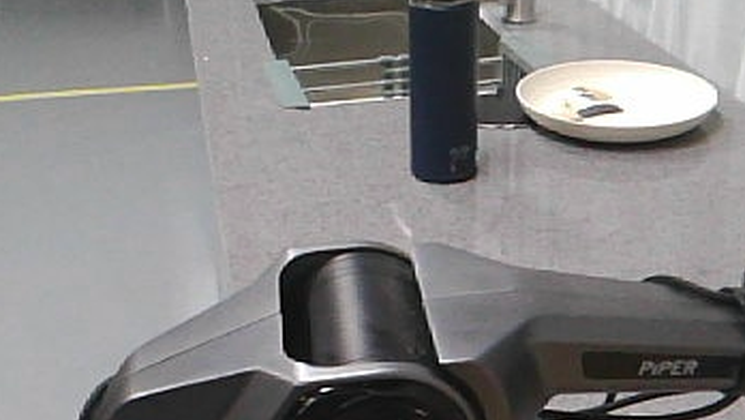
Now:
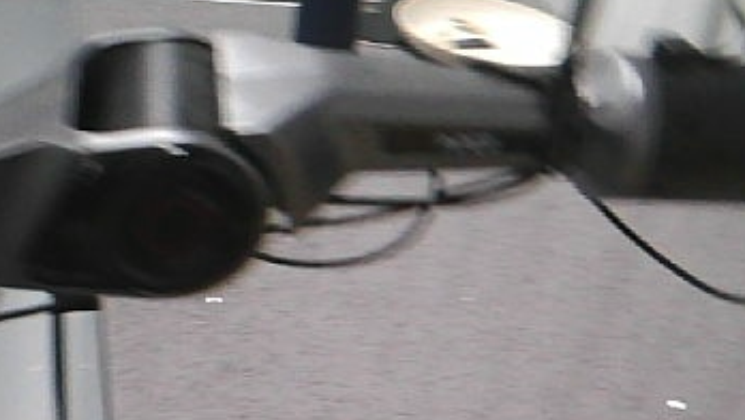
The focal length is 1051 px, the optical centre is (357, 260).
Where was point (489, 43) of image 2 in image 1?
[615, 108]
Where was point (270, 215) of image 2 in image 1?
moved
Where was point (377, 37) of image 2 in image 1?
[498, 118]
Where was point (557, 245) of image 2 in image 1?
hidden
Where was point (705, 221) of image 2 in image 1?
out of view
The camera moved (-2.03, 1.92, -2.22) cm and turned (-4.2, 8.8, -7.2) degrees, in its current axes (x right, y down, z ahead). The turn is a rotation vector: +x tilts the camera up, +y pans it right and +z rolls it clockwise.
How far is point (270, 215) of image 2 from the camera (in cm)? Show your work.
Match in image 1: it moved, so can't triangulate
Depth ≈ 33.6 cm
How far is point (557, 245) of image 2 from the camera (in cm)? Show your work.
Match in image 1: hidden, so can't triangulate
Depth ≈ 89.3 cm
